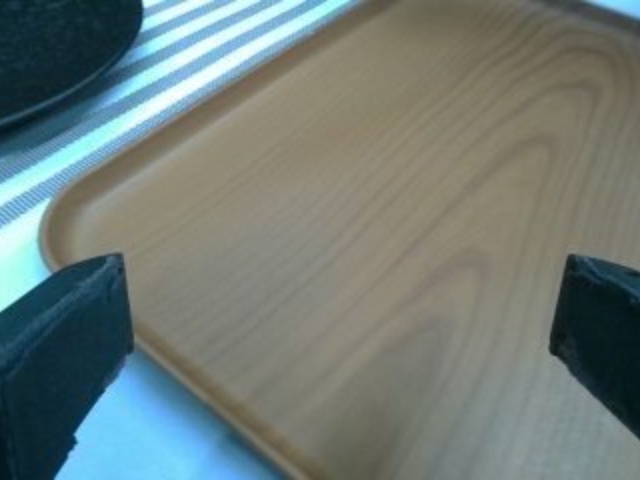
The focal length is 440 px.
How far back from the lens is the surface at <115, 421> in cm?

about 12.8 cm

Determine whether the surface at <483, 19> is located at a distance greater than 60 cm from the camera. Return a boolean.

false

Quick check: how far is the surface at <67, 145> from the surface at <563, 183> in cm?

about 23.7 cm

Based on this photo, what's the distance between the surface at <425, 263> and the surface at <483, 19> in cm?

about 22.9 cm

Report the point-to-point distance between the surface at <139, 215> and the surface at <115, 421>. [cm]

about 8.0 cm

